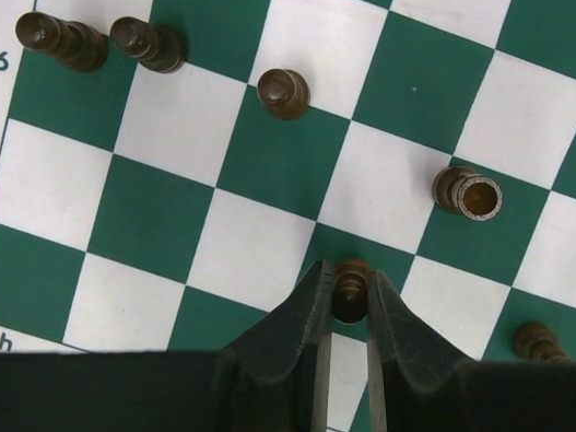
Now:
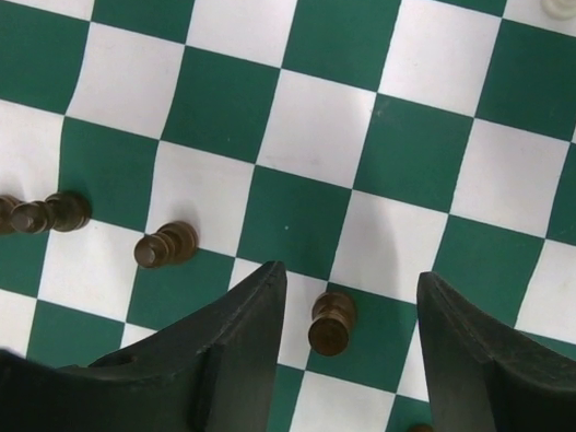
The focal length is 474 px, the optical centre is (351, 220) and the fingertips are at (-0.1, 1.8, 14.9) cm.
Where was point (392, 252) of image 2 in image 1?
[529, 126]
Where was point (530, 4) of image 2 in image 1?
out of view
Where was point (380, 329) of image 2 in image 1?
[504, 214]
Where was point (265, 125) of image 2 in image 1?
out of view
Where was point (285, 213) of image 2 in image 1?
[415, 72]
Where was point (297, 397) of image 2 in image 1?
[404, 284]
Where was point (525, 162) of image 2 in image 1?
out of view
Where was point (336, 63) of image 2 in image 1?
out of view
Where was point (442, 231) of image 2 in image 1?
out of view
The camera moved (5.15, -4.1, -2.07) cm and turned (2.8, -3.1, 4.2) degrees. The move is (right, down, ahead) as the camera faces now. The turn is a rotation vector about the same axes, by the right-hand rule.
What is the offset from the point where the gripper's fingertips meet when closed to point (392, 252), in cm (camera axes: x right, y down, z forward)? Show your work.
Match in image 1: (529, 126)
Lens distortion: small
Corrected for the turn = (529, 126) rotated by (-2.8, 3.1, -4.2) degrees = (550, 134)
Parallax in x = 550 − 392 = 158 px
Pixels from centre = 550 − 351 = 199 px
Depth = (focal length × move right − pixels from centre × move ahead) ÷ parallax = (474 × 5.15 − 199 × (-2.07)) ÷ 158 = (2441.1 − (-411.93)) ÷ 158 = 2853.03 ÷ 158 = 18.1 cm
Right of the camera = (x − centre x) × depth ÷ focal length = (392 − 351) × 18.1 ÷ 474 = 1.6 cm
Down from the camera = (y − centre y) × depth ÷ focal length = (252 − 220) × 18.1 ÷ 474 = 1.2 cm
Offset = (right, down, depth) − fingertips = (1.6, 1.2, 18.1) − (-0.1, 1.8, 14.9) = (1.7, -0.6, 3.2) cm
Between the fingers? no
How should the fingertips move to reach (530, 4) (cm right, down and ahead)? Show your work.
Match in image 1: out of view, so can't triangulate
Depth ≈ 16.9 cm
Right of the camera ≈ 6.5 cm
Down from the camera ≈ -7.8 cm
Offset = (right, down, depth) − fingertips = (6.5, -7.8, 16.9) − (-0.1, 1.8, 14.9) = (6.6, -9.6, 2.0) cm
Between the fingers? no
